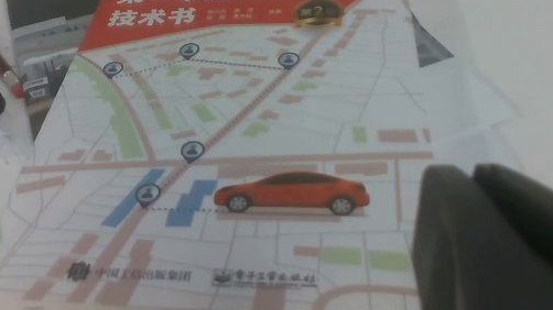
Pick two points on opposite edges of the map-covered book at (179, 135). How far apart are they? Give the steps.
Actual size ≈ 17.8 cm
Edges: (43, 126), (432, 154)
Size in the image = √((432 - 43)² + (154 - 126)²) = 390 px
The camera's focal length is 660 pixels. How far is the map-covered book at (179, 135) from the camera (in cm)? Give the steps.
Distance from the camera = focal length × actual size / size in the image = 660 × 17.8 / 390 = 30.1 cm
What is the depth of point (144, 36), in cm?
36.5
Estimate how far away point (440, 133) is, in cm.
29.4
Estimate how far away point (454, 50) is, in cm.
34.0
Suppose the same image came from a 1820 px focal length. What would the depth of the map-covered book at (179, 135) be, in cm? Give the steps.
Distance from the camera = focal length × actual size / size in the image = 1820 × 17.8 / 390 = 83.1 cm
